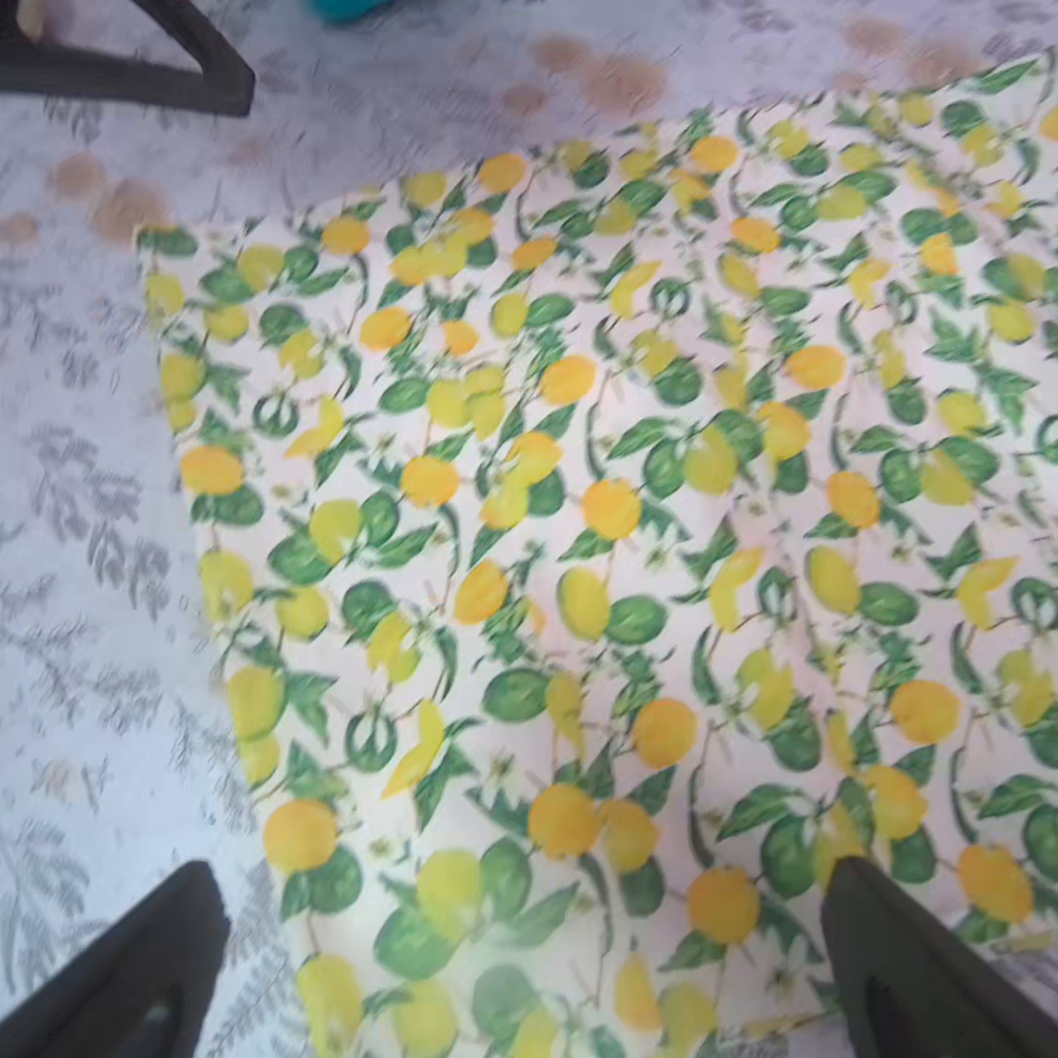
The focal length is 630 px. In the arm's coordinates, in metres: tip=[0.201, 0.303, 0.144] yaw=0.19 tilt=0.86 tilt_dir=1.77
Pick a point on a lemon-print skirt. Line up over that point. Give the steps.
Lemon-print skirt: at (742, 516)
Where the gripper would land: (521, 854)
Error right in the image ≈ 0.090 m
Error up in the image ≈ 0.115 m
Image right, in the arm's axes = (cos(yaw), sin(yaw)) = (cos(0.19), sin(0.19)) = (0.982, 0.189)
Image up, in the arm's axes = (-sin(yaw), cos(yaw)) = (-0.189, 0.982)
Move = error right · image right + error up · image up = 0.090 · (0.982, 0.189) + 0.115 · (-0.189, 0.982) = (0.067, 0.130) m
New position = tip + move = (0.201, 0.303) + (0.067, 0.130) = (0.268, 0.433) m
Length of the move = √(0.067² + 0.130²) = 0.146 m
Already lined up (within 0.02 m)? 0.146 ≥ 0.02, so no
